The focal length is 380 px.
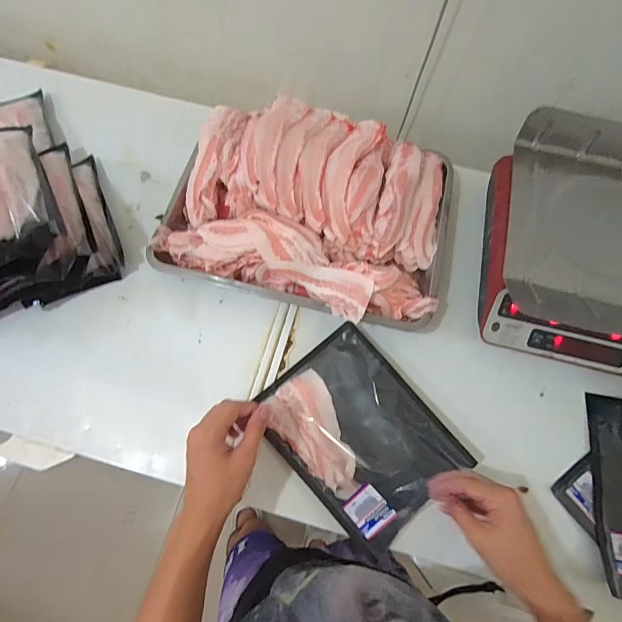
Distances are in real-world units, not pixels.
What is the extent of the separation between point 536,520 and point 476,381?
0.624 feet

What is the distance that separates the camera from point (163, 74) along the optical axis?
0.759m

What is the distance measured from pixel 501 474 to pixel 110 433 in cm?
53.7

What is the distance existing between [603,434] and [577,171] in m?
0.390

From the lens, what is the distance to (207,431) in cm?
42.7

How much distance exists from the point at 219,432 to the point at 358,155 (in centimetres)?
45.6

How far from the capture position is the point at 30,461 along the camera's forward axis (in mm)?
515

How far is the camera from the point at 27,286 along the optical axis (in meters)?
0.550

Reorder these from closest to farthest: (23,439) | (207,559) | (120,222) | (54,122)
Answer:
(207,559), (23,439), (120,222), (54,122)

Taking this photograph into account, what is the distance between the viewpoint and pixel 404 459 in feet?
1.573

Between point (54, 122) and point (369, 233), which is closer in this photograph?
point (369, 233)

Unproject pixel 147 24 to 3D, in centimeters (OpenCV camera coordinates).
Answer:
(-29.5, -51.7, 69.0)

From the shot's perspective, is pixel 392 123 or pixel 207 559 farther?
pixel 392 123

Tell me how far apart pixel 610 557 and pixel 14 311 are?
0.864 meters

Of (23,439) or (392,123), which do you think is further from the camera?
(392,123)

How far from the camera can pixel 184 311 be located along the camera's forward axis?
58.6cm

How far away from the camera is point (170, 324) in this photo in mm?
578

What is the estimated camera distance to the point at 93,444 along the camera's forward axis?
522 millimetres

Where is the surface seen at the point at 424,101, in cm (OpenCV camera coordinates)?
(20.4, -37.7, 68.6)

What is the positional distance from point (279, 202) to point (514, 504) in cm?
49.1

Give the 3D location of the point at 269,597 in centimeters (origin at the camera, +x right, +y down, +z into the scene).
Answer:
(-4.7, 33.1, 44.1)

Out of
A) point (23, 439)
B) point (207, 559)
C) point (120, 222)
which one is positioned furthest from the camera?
point (120, 222)

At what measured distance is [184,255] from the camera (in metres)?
0.577
